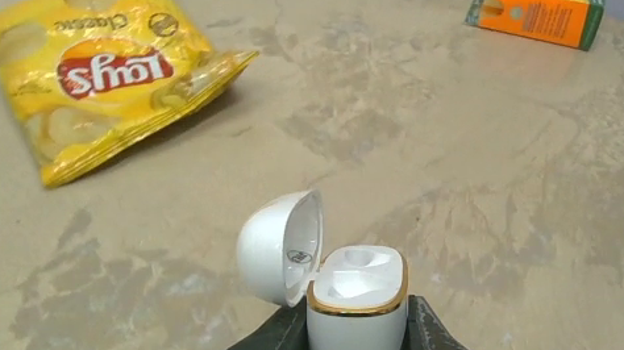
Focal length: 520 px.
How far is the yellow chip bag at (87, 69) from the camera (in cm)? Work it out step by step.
Actual size: about 15.9 cm
Opposite edges: (11, 105), (190, 23)
Size in pixels = sqrt((190 - 11)^2 + (105 - 23)^2) = 197 px
Distance = focal length * actual size / size in pixels = 520 * 15.9 / 197 = 42.0 cm
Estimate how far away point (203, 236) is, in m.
0.319
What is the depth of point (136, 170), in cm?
35.3
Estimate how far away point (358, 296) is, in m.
0.113
